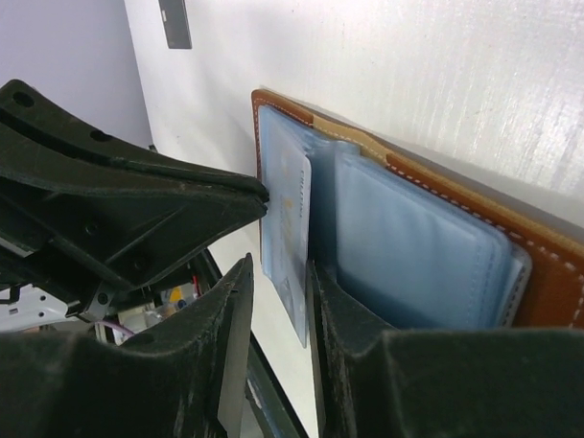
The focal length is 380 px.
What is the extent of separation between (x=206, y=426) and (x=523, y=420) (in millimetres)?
60

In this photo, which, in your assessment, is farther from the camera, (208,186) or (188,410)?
(208,186)

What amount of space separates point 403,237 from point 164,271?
13.2 centimetres

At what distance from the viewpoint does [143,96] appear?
658 mm

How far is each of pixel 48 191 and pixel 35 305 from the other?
34.2 cm

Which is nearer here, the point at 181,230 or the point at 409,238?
the point at 409,238

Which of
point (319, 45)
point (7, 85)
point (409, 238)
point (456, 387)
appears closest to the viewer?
point (456, 387)

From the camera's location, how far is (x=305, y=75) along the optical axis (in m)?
0.14

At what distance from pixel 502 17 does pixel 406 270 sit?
0.195 feet

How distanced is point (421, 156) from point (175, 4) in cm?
26.0

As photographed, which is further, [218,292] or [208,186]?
[208,186]

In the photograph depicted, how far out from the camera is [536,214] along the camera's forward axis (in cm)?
7.2

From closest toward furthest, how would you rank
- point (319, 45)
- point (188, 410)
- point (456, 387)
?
1. point (456, 387)
2. point (188, 410)
3. point (319, 45)

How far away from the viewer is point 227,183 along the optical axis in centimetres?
17.2

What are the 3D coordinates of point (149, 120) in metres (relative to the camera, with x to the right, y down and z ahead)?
(-0.241, -0.167, 0.633)

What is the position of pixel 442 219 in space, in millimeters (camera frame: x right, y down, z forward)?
(33, 0, 82)

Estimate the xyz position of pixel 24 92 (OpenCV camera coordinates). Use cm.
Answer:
(-11.6, -5.5, 16.2)

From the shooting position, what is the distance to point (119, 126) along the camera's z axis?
0.67 meters

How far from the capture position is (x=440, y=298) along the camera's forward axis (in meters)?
0.09

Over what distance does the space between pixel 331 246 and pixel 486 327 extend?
0.201 ft

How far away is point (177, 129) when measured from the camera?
1.344 ft

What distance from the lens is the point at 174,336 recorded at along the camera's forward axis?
76mm

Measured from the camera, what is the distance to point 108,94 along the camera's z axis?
630mm
